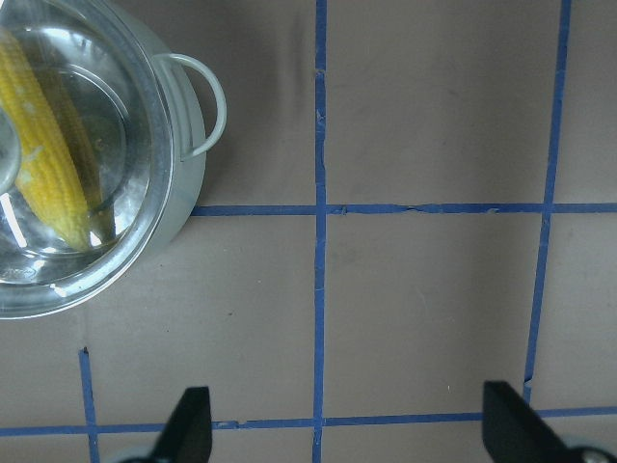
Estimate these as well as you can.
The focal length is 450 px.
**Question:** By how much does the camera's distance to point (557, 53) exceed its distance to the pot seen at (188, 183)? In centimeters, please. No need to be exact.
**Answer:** 8 cm more distance.

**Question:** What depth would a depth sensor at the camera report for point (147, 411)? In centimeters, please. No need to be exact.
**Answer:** 48 cm.

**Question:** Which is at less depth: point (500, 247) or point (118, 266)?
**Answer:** Point (118, 266) is closer.

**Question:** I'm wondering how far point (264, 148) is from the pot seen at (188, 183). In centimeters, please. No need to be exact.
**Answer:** roughly 11 cm

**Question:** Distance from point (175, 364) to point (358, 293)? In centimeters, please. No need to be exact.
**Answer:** ~21 cm

